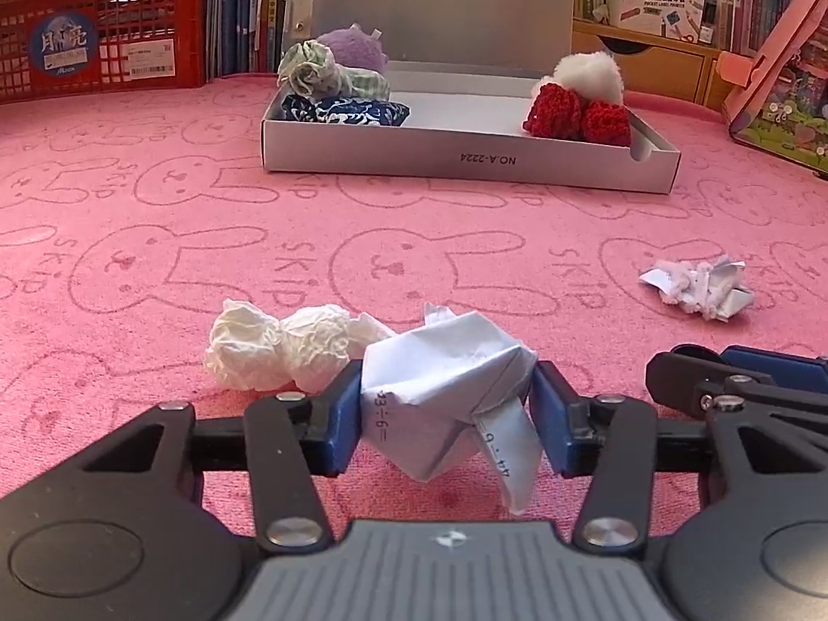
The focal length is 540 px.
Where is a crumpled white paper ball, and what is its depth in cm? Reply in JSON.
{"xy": [448, 379], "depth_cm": 12.9}
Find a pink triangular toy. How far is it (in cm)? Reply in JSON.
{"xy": [805, 86], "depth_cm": 49.7}
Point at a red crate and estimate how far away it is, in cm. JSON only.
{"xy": [76, 36], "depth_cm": 46.9}
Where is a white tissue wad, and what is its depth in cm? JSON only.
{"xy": [283, 346], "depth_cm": 16.0}
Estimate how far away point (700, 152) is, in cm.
49.3
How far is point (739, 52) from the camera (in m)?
0.63
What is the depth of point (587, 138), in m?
0.41
